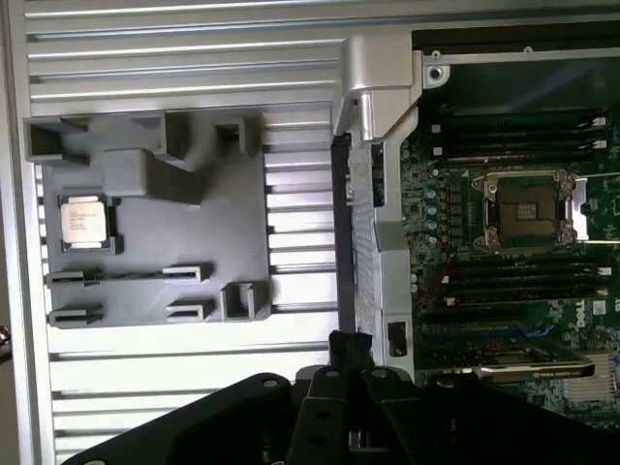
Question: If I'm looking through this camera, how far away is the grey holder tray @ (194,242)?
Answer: 14.4 in

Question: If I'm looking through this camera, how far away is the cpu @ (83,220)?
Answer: 13.8 in

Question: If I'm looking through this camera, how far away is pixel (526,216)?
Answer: 13.9 in

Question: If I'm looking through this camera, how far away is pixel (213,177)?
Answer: 14.4 in

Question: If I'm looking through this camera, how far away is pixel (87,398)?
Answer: 14.9 in

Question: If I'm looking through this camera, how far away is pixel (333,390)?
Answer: 3.9 in

